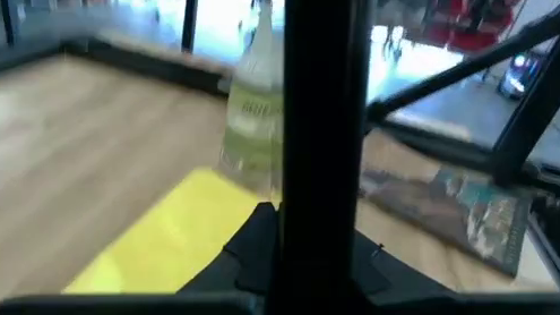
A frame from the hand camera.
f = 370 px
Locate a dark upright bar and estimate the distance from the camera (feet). (x=322, y=121), 0.2 feet
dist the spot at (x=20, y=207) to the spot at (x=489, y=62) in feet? Roughly 1.9 feet
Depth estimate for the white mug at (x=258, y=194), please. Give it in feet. Not visible
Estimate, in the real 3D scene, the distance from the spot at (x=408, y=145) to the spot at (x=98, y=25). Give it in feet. Roughly 11.4 feet
